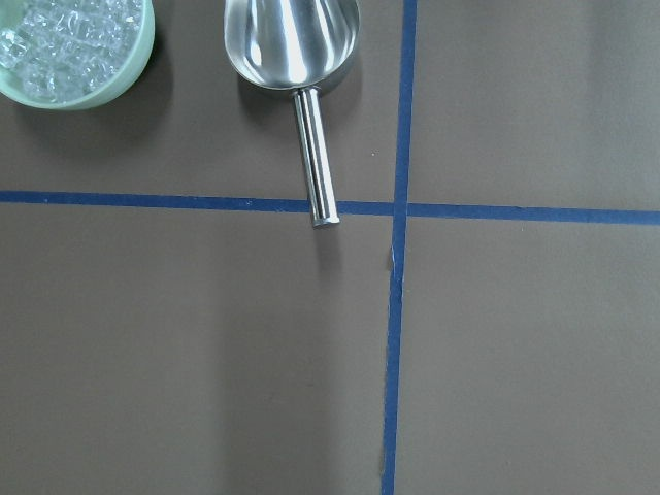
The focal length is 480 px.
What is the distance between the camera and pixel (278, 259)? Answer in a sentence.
The z-distance from the camera to pixel (278, 259) is 37.3 cm.
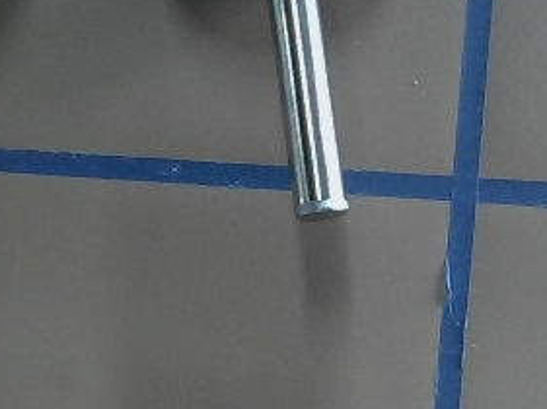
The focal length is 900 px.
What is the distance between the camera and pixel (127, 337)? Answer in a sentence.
The z-distance from the camera to pixel (127, 337) is 37.4 cm.
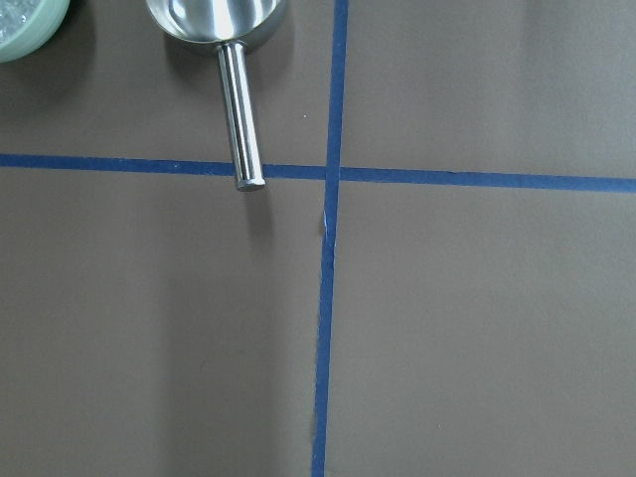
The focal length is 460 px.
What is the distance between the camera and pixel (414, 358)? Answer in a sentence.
The z-distance from the camera to pixel (414, 358) is 34.5 cm.
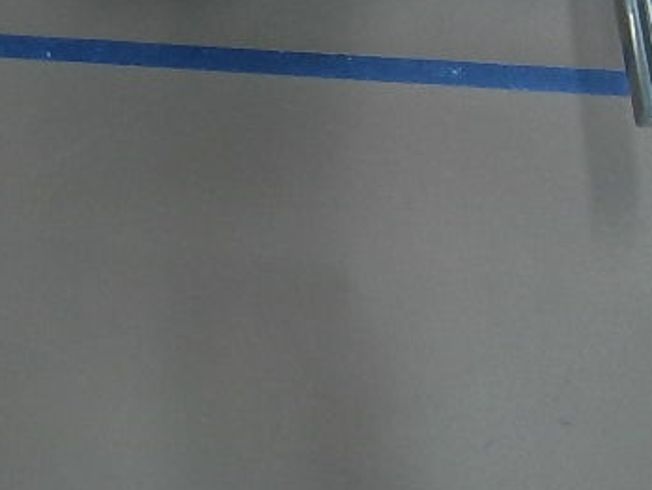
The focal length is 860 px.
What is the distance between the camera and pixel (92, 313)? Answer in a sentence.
The z-distance from the camera to pixel (92, 313) is 36.9 cm.
